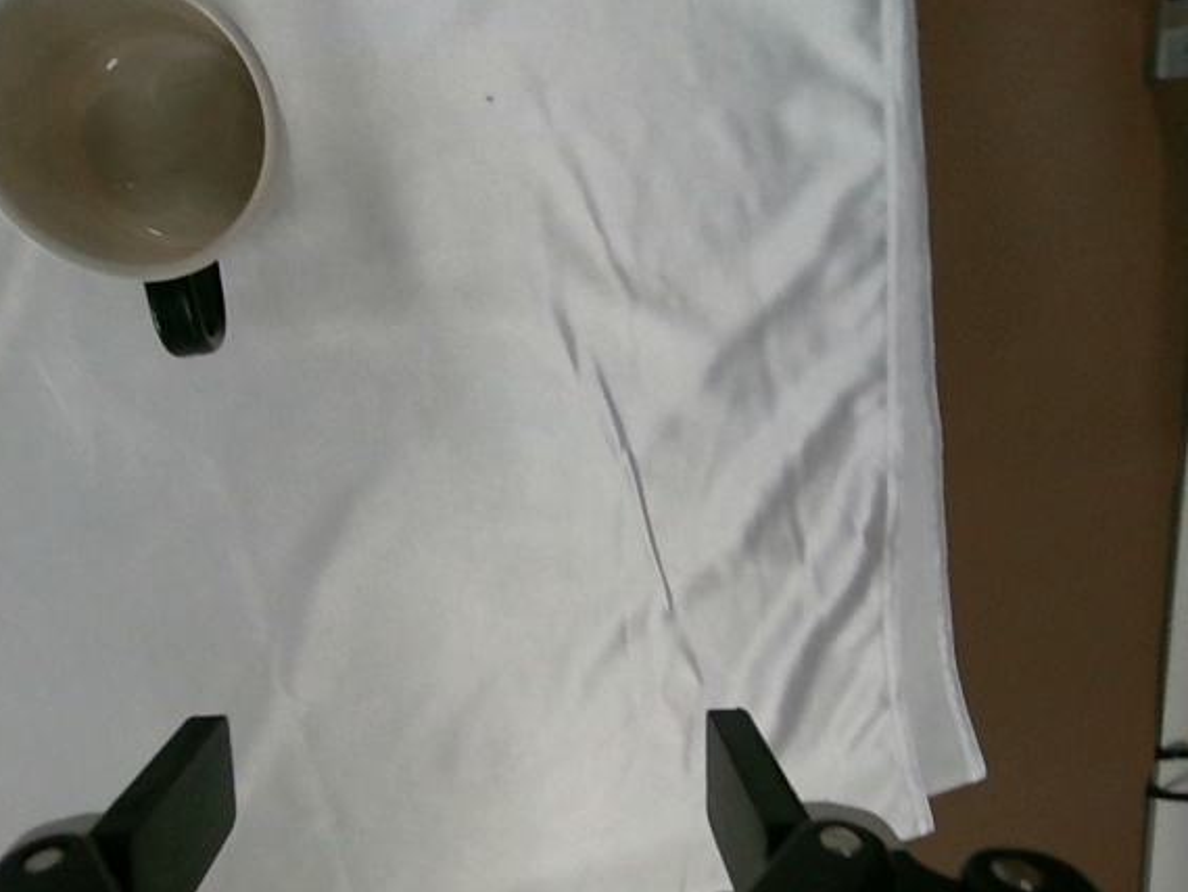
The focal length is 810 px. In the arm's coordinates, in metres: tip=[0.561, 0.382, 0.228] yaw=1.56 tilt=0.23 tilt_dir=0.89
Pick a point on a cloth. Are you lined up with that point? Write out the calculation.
Cloth: pixel (545, 466)
Spot straight below the gripper: (409, 437)
Offset right in the image ≈ 0.065 m
Offset up in the image ≈ -0.018 m
Image right, in the arm's axes = (cos(yaw), sin(yaw)) = (cos(1.56), sin(1.56)) = (0.011, 1.000)
Image up, in the arm's axes = (-sin(yaw), cos(yaw)) = (-1.000, 0.011)
Move = offset right * image right + offset up * image up = 0.065 * (0.011, 1.000) + (-0.018) * (-1.000, 0.011) = (0.019, 0.065) m
New position = tip + move = (0.561, 0.382) + (0.019, 0.065) = (0.580, 0.447) m
Length of the move = sqrt(0.019^2 + 0.065^2) = 0.068 m
Lined up (within 0.02 m)? 0.068 >= 0.02, so no
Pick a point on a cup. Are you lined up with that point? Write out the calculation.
Cup: pixel (117, 111)
Spot straight below the gripper: (409, 437)
Offset right in the image ≈ -0.109 m
Offset up in the image ≈ 0.143 m
Image right, in the arm's axes = (cos(yaw), sin(yaw)) = (cos(1.56), sin(1.56)) = (0.011, 1.000)
Image up, in the arm's axes = (-sin(yaw), cos(yaw)) = (-1.000, 0.011)
Move = offset right * image right + offset up * image up = -0.109 * (0.011, 1.000) + 0.143 * (-1.000, 0.011) = (-0.144, -0.107) m
New position = tip + move = (0.561, 0.382) + (-0.144, -0.107) = (0.417, 0.275) m
Length of the move = sqrt((-0.144)^2 + (-0.107)^2) = 0.179 m
Lined up (within 0.02 m)? 0.179 >= 0.02, so no
